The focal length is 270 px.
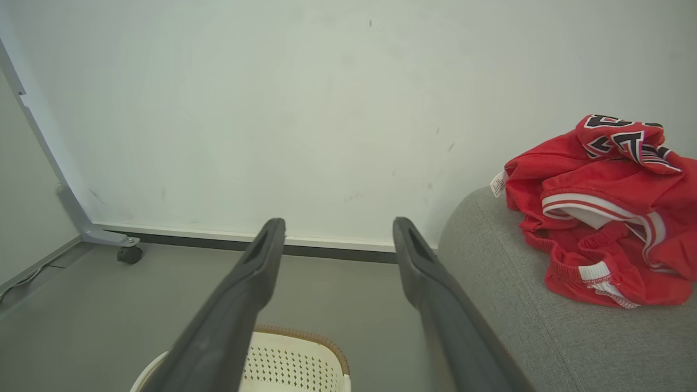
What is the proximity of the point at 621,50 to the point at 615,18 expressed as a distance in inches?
2.27

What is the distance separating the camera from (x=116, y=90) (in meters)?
0.666

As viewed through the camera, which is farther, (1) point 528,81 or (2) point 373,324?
(2) point 373,324

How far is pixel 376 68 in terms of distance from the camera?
1.841 feet

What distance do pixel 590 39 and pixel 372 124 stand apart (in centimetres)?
41.9

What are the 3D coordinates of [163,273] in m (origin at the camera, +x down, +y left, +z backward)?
(0.224, 0.536, -0.754)

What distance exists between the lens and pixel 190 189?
760mm

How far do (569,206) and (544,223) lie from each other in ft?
0.124

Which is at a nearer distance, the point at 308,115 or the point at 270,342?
the point at 270,342

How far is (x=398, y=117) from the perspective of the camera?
0.594 metres

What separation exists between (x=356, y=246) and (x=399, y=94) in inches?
15.56

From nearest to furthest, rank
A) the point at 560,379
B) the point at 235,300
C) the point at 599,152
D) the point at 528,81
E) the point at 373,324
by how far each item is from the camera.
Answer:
the point at 235,300 → the point at 560,379 → the point at 599,152 → the point at 528,81 → the point at 373,324

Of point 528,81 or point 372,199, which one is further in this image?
point 372,199

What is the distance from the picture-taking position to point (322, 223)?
742mm

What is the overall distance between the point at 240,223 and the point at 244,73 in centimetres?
40.2

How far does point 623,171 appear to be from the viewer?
0.808ft

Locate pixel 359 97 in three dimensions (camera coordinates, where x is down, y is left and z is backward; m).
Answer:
(-0.207, -0.024, -0.590)

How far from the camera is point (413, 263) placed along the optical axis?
87 millimetres

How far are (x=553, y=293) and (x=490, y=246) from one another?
11.0 centimetres

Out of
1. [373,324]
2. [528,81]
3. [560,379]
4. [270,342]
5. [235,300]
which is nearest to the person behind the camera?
[235,300]

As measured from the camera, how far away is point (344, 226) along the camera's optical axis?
2.406 feet

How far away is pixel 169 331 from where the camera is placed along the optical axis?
0.593 meters

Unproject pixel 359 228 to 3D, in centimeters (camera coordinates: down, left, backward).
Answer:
(8.9, -3.1, -72.9)
